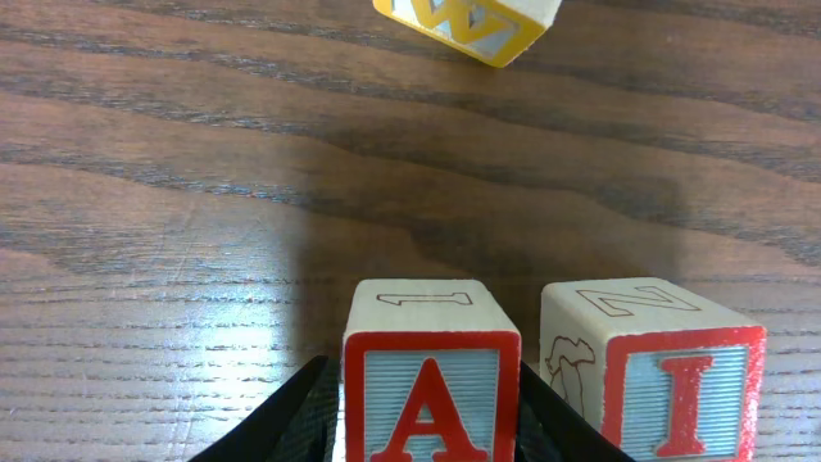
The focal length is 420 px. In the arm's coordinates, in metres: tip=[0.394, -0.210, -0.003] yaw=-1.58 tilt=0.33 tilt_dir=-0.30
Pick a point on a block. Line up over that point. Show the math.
Block: pixel (430, 336)
Going straight down, the gripper lands at: (409, 378)
Gap right in the picture ~ 0.001 m
Gap up in the picture ~ 0.020 m
Picture right, in the arm's axes = (cos(yaw), sin(yaw)) = (cos(-1.58), sin(-1.58)) = (-0.009, -1.000)
Picture up, in the arm's axes = (-sin(yaw), cos(yaw)) = (1.000, -0.009)
Move = gap right * picture right + gap up * picture up = 0.001 * (-0.009, -1.000) + 0.020 * (1.000, -0.009) = (0.020, -0.001) m
New position = tip + move = (0.394, -0.210) + (0.020, -0.001) = (0.414, -0.211) m
Length of the move = sqrt(0.020**2 + (-0.001)**2) = 0.02002 m
Lined up before the move (within 0.02 m)? 0.02002 >= 0.02, so no
